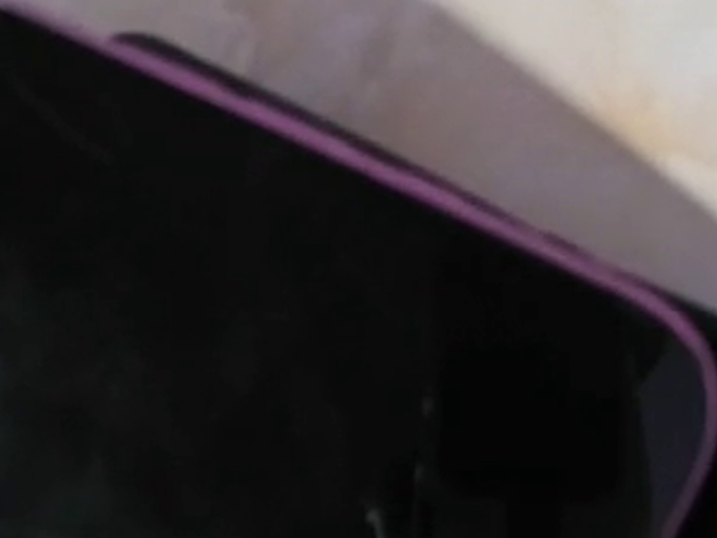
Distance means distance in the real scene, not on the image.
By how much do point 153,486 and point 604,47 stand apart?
0.241 ft

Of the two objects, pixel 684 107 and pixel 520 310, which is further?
pixel 684 107

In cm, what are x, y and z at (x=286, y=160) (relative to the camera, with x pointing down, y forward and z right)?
(-1.0, 11.3, -0.7)

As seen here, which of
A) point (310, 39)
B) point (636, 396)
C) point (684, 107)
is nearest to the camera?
point (636, 396)

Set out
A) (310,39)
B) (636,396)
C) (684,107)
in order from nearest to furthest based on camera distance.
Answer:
(636,396)
(684,107)
(310,39)

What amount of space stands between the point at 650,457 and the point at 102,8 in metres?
0.12

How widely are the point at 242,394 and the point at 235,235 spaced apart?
0.58 inches

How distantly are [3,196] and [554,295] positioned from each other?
53 millimetres

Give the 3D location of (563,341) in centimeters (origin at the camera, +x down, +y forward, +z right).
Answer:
(0.6, 10.8, 1.8)

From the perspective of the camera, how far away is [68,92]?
0.379ft

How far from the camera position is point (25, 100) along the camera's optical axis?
0.381 ft

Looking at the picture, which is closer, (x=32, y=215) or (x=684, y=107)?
(x=32, y=215)

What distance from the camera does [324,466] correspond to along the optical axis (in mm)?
111

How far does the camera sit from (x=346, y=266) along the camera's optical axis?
0.11 metres

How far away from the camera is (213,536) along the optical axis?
0.11 meters

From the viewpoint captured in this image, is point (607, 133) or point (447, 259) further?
point (607, 133)

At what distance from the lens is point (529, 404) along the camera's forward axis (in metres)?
0.11

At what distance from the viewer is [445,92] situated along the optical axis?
0.503 ft

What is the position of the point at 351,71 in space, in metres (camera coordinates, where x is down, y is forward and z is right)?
(-0.026, 0.162, -0.001)

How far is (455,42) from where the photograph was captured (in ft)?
0.51

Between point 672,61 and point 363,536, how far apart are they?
0.217ft

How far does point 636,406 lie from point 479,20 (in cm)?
6.5

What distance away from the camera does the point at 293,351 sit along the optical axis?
0.367 ft
